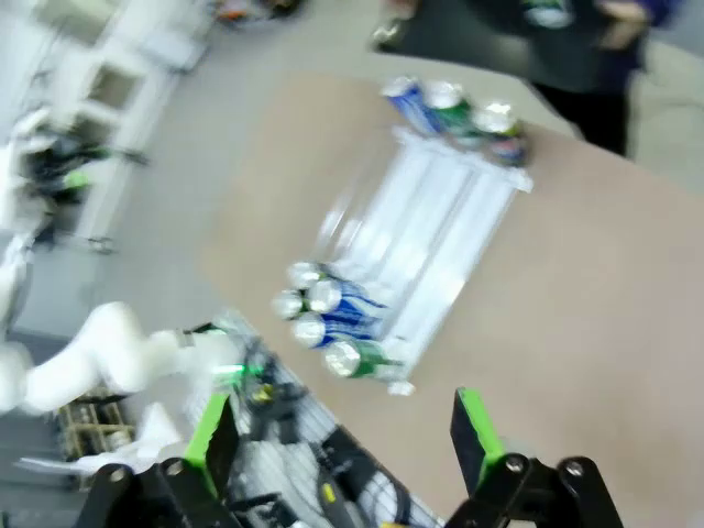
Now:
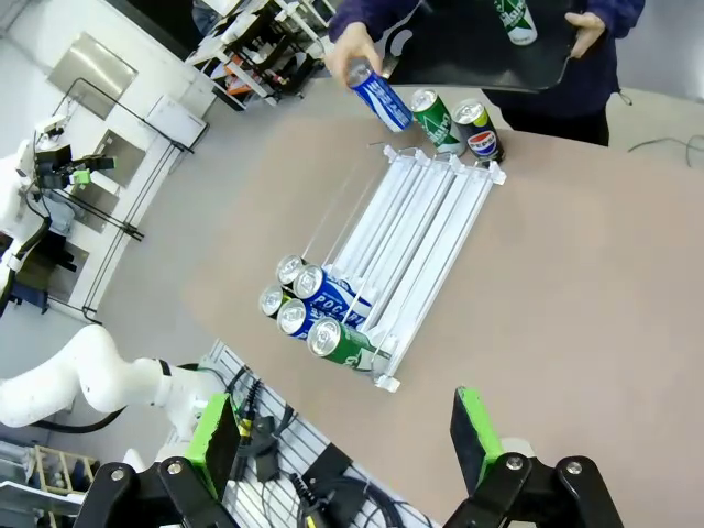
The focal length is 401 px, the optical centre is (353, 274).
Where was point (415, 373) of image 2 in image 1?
[428, 378]
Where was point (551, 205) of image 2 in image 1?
[574, 223]
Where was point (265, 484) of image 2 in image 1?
[286, 446]
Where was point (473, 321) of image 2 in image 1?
[485, 336]
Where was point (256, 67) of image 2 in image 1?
out of view
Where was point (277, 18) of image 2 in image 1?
out of view
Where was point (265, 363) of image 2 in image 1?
[283, 346]
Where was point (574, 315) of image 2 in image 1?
[582, 345]
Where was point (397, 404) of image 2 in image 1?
[410, 405]
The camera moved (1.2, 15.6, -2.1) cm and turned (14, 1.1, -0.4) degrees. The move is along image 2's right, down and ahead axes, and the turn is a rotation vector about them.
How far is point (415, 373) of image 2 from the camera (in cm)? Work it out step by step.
In image 1: (428, 378)
Lens distortion: small
With the camera's turn undone = (428, 378) rotated by (-14, -1.1, 0.4) degrees = (426, 492)
Shift in y = 492 - 373 = 119 px
Pixels from centre = 492 - 274 = 218 px
Depth = (focal length × move down - pixels from centre × move ahead) / shift = (401 × 15.6 - 218 × (-2.1)) / 119 = (6255.6 - (-457.8)) / 119 = 6713.4 / 119 = 56.4 cm
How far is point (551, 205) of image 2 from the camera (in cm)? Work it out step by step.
In image 1: (574, 223)
Lens distortion: too large to triangulate
Estimated depth ≈ 53.3 cm
